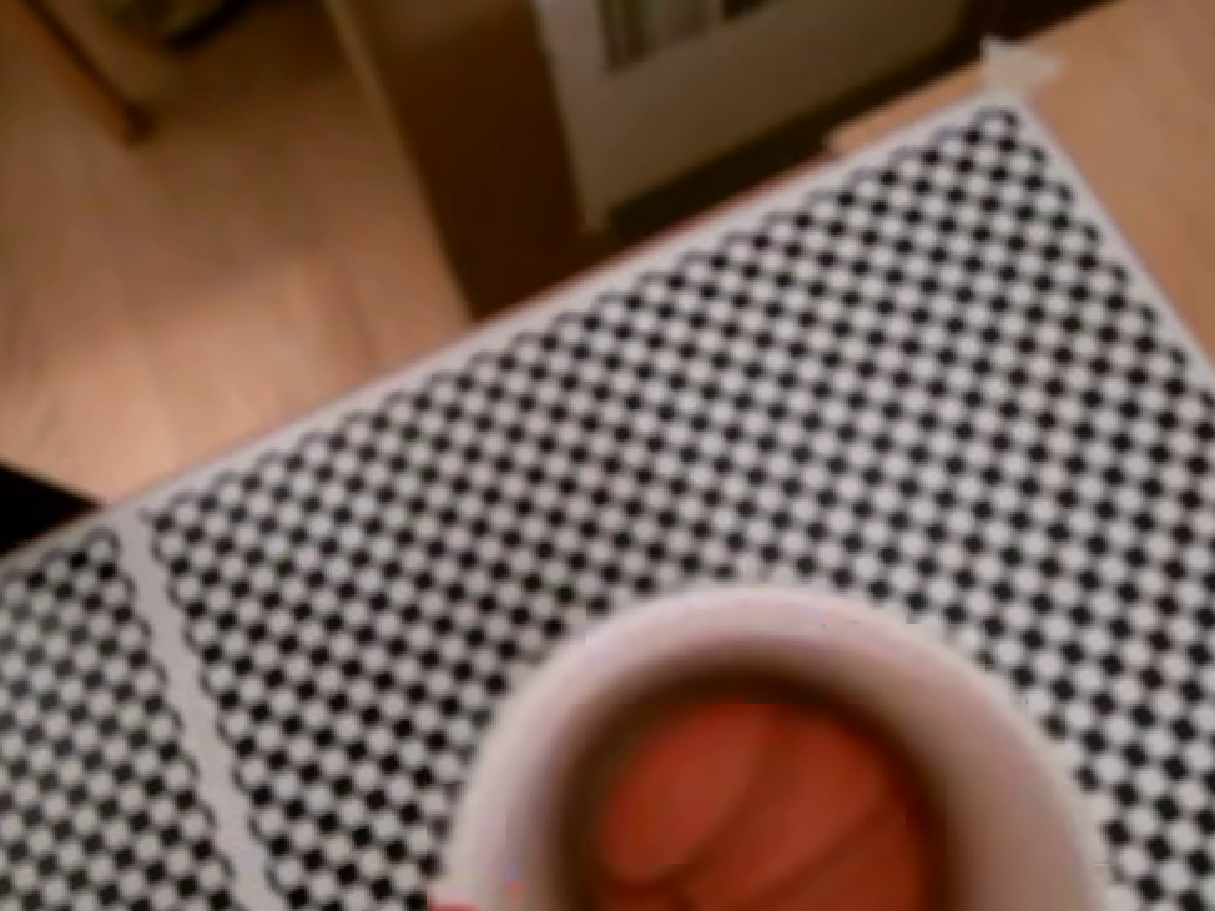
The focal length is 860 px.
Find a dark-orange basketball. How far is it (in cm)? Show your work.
Location: (764, 867)
Endpoints: (582, 871), (943, 887)
Size in pixels = sqrt((943 - 582)**2 + (887 - 871)**2) = 361 px
Real size ~ 6.8 cm
Distance from the camera = focal length * real size / size in pixels = 860 * 6.8 / 361 = 16.2 cm
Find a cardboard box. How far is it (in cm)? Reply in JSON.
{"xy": [737, 3], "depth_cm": 34.9}
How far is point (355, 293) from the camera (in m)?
0.761
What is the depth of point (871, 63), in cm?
42.3
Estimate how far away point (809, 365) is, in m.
0.231
